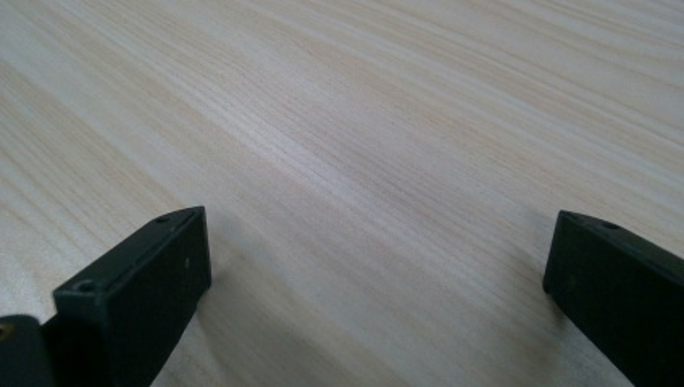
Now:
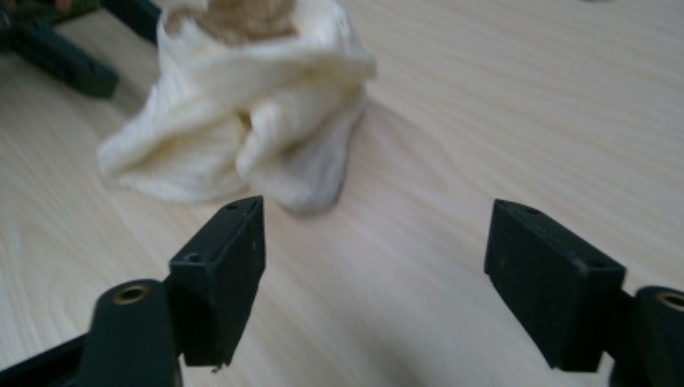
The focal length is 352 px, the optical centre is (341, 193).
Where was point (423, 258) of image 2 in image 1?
[329, 30]
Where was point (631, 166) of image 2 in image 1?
out of view
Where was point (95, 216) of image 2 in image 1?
out of view
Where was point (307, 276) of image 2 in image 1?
[192, 56]
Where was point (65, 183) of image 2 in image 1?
out of view
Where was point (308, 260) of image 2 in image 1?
[195, 42]
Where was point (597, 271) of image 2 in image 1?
on the gripper
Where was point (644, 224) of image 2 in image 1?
out of view
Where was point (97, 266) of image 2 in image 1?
out of view
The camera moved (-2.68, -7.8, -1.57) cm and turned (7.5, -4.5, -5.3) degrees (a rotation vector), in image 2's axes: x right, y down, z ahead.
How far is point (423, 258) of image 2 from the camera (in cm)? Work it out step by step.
Match in image 1: (329, 30)
Lens distortion: small
Without the rotation = (329, 30) rotated by (-7.5, 4.5, 5.3) degrees = (369, 84)
Shift in y = 84 - 258 = -174 px
Pixels from centre = 84 - 193 = -109 px
Depth = (focal length * move down - pixels from centre * move ahead) / shift = (352 * (-7.8) - (-109) * (-1.57)) / (-174) = (-2745.6 - 171.13) / (-174) = -2916.73 / (-174) = 16.8 cm
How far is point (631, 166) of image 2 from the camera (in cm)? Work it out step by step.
Match in image 1: out of view, so can't triangulate
Estimated depth ≈ 19.5 cm
